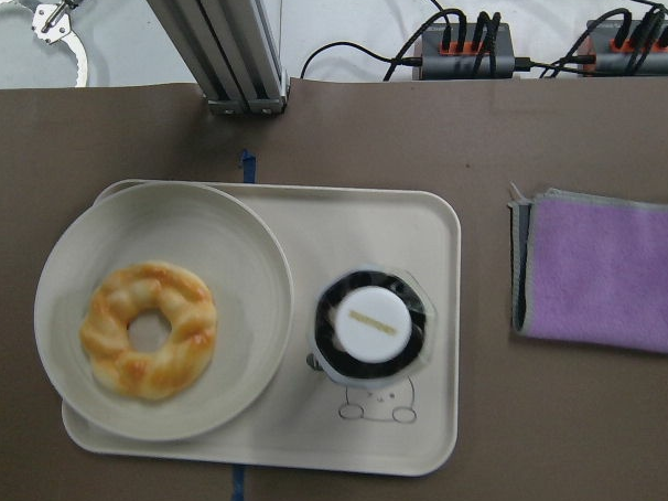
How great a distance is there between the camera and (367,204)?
0.425 metres

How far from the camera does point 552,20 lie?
56.0 cm

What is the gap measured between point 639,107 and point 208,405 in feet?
1.414

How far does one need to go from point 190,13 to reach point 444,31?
0.298 meters

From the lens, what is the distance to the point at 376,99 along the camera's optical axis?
17.47 inches

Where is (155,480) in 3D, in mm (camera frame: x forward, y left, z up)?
(398, 139, -180)

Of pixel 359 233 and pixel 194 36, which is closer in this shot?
pixel 194 36

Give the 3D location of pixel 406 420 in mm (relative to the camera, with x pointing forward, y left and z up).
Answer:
(395, -56, -132)

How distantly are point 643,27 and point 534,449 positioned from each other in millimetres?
413

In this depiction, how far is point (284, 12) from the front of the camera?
22.81 inches

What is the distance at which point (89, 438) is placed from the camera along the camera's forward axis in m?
0.400

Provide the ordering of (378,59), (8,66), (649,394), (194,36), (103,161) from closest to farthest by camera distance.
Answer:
1. (194,36)
2. (649,394)
3. (103,161)
4. (378,59)
5. (8,66)

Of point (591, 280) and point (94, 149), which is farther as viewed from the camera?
point (94, 149)

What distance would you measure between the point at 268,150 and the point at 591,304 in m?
0.287

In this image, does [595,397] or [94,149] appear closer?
[595,397]

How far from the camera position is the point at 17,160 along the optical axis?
0.451 meters

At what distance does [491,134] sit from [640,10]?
27.9 centimetres

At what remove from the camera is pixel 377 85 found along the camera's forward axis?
44.6 cm

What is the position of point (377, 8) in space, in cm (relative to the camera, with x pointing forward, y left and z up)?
(57.4, -4.9, 27.3)

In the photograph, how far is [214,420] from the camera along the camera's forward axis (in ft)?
1.240

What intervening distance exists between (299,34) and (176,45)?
262 millimetres

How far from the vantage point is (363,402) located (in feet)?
1.308

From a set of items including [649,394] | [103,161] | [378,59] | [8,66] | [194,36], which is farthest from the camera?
[8,66]
